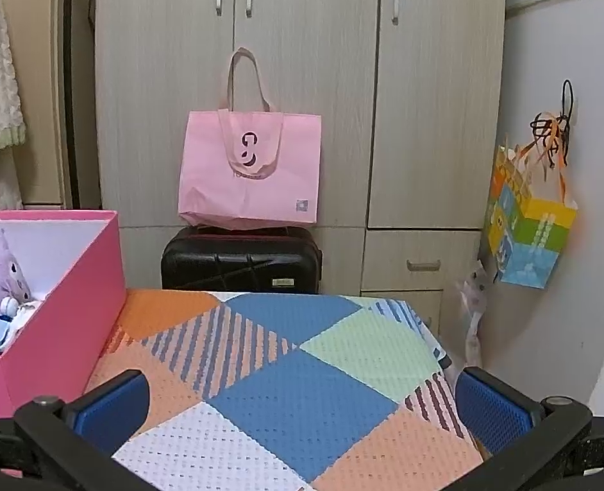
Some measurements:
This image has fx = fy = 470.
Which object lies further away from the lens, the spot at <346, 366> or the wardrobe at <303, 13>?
wardrobe at <303, 13>
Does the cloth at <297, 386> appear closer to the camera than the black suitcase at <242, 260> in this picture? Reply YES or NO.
YES.
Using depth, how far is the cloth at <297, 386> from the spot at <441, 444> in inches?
5.4
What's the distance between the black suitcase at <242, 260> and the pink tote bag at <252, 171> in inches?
8.1
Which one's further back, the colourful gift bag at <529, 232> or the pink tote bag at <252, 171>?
pink tote bag
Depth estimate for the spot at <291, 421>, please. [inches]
14.5
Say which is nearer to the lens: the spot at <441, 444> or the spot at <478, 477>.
spot at <478, 477>
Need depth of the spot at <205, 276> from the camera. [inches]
40.9
